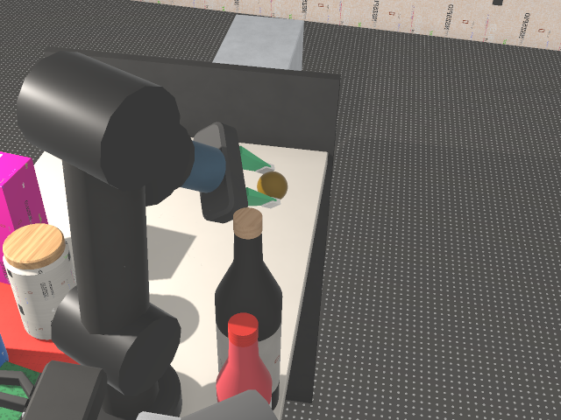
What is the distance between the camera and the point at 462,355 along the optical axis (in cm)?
196.9

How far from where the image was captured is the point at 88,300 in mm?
707

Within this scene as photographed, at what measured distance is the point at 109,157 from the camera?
0.57 m

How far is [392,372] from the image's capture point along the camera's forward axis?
6.294 ft

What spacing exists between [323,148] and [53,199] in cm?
50.1

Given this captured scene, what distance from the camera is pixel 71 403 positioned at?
0.60m

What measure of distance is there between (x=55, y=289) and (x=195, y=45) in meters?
2.73

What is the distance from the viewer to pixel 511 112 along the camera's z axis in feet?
9.91

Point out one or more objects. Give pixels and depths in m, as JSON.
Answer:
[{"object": "bottle", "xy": [243, 361], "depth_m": 0.692}]

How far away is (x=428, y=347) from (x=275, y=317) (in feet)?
4.37

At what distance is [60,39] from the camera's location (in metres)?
3.47

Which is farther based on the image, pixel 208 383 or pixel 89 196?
pixel 208 383

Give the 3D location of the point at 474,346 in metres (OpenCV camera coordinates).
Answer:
(0.563, 0.397, 1.995)

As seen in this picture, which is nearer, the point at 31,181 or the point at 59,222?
the point at 31,181

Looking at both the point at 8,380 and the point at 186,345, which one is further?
the point at 186,345

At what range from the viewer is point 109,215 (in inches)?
25.24

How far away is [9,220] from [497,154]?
2.22 metres

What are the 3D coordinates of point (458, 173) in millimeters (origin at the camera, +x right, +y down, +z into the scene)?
(685, -140, 2656)
